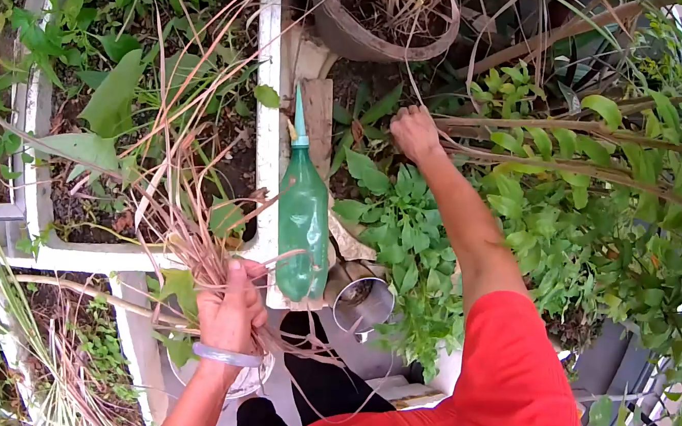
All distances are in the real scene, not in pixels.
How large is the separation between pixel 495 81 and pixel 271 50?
0.336 metres

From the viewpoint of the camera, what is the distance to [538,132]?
0.340 meters

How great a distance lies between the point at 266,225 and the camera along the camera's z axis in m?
0.440

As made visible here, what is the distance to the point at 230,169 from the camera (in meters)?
0.466

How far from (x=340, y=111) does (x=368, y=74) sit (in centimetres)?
14.8

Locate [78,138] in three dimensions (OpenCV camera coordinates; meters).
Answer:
(-0.224, -0.066, 0.196)

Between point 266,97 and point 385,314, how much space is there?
0.471 m

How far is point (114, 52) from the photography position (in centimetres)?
27.9

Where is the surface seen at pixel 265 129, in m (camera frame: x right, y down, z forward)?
(-0.103, -0.116, 0.414)

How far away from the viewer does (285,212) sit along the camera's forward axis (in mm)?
544

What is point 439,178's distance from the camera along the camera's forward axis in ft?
1.396

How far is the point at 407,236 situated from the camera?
545 millimetres

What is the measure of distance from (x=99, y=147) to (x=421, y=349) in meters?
0.593

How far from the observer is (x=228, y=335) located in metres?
0.248

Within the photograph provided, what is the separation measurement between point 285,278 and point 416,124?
0.351 m

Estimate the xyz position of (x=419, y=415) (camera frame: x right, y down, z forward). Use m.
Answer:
(0.084, 0.196, 0.256)

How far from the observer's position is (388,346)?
22.79 inches
